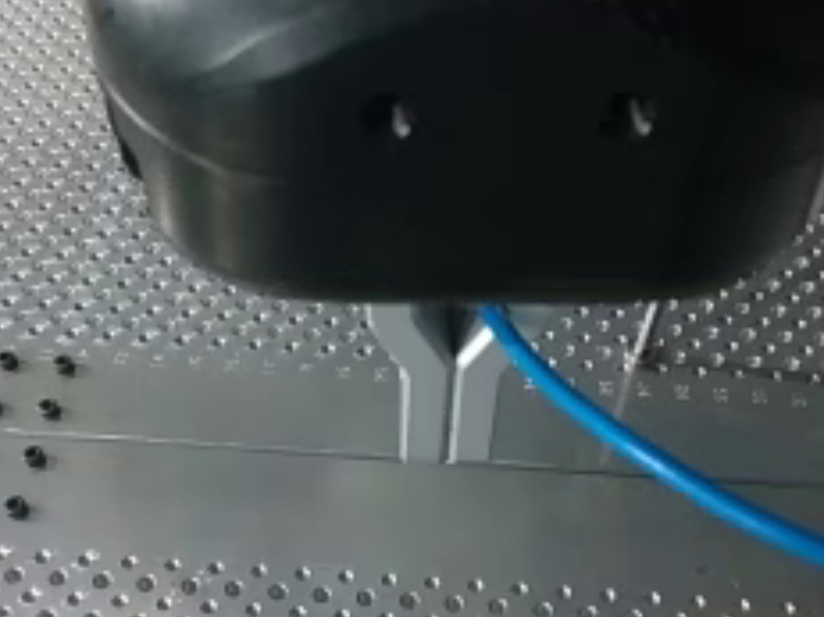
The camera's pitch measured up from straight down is 44°.
